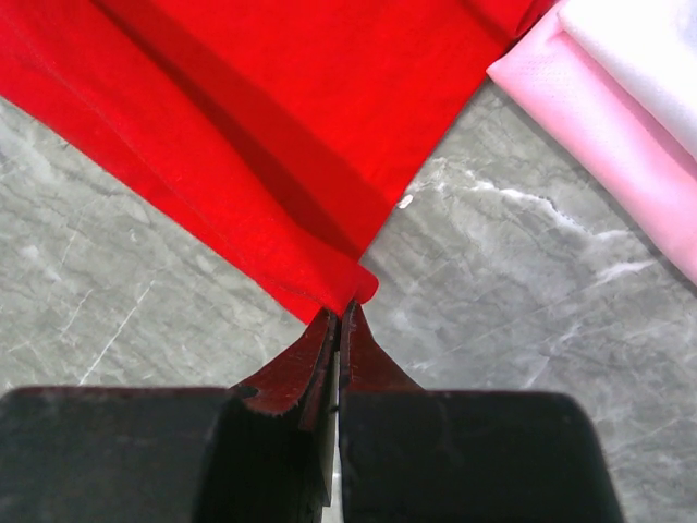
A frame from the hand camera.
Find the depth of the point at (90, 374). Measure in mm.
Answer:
Its depth is about 227 millimetres.
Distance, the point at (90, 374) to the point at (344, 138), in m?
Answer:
approx 0.185 metres
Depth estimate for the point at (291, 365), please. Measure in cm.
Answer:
Its depth is about 9.0 centimetres.
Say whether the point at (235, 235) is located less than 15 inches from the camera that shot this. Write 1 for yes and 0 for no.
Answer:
1
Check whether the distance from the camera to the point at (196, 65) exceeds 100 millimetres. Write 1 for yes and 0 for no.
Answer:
1
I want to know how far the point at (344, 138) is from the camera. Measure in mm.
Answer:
Its depth is about 169 millimetres.
